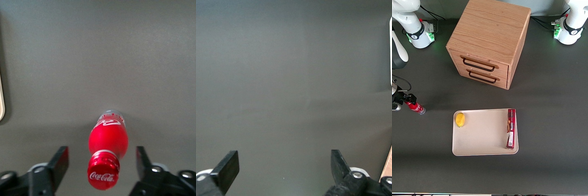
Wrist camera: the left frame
Please give distance of the coke bottle seen at (x=107, y=153) from pixel (x=177, y=137). I need it in mm. Leave out the unit.
Answer:
217
Depth to pixel (x=86, y=159), please. I need it in mm. Leave out the unit.
Answer:
314
how far away is pixel (x=162, y=65) from the camera in this shot
I need it in mm. Leave out the unit.
Answer:
287
